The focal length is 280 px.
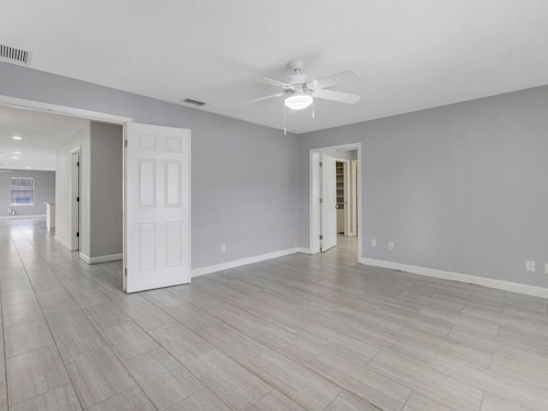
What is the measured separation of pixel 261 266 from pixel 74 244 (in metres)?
4.14

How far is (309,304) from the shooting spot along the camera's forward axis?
318 cm

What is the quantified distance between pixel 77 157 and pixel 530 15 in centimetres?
707

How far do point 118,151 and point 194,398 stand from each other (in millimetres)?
4757

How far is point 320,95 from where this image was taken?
2.70 m

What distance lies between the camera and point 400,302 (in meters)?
3.29

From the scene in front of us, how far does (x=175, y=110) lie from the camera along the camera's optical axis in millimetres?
3824

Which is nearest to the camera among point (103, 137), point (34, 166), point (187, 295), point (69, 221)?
point (187, 295)

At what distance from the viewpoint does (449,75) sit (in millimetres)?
3079

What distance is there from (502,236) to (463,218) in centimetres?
45

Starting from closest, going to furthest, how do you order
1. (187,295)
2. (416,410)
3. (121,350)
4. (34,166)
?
1. (416,410)
2. (121,350)
3. (187,295)
4. (34,166)

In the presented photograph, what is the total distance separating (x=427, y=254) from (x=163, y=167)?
404cm

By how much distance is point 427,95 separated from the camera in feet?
12.1

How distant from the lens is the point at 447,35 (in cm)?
229

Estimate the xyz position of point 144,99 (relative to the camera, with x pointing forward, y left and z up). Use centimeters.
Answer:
(349, 171, 140)

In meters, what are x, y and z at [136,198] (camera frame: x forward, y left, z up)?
(3.35, 1.72, 0.09)

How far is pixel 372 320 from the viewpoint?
283cm

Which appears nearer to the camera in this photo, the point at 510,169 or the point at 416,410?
the point at 416,410

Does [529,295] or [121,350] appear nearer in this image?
[121,350]

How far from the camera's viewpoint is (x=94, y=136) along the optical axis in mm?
4751

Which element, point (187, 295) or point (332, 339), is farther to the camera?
point (187, 295)

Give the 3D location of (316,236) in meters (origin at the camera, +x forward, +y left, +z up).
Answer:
(5.79, -0.85, -0.63)

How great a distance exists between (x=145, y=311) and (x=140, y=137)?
2049 mm
